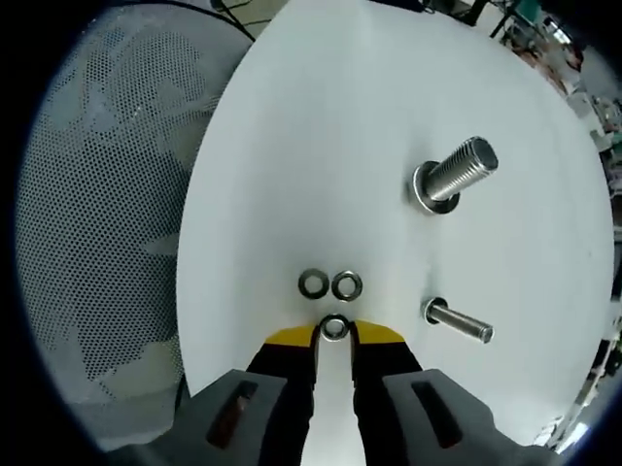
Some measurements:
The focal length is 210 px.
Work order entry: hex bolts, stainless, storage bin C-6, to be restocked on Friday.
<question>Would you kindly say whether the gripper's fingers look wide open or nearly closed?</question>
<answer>Nearly closed</answer>
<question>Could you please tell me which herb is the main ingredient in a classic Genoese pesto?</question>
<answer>Basil</answer>
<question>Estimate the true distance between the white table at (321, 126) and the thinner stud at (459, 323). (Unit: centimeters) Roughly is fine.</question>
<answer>16</answer>
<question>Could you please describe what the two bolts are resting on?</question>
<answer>The two bolts are standing on a white tabletop.</answer>
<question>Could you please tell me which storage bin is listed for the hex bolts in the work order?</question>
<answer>The hex bolts are listed in storage bin C-6.</answer>
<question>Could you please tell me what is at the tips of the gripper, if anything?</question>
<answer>A small metal ring is between the gripper's fingertips.</answer>
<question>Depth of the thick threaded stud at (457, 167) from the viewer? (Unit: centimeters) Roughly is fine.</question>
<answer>8</answer>
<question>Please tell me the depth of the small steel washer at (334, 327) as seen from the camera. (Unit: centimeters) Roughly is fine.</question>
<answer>12</answer>
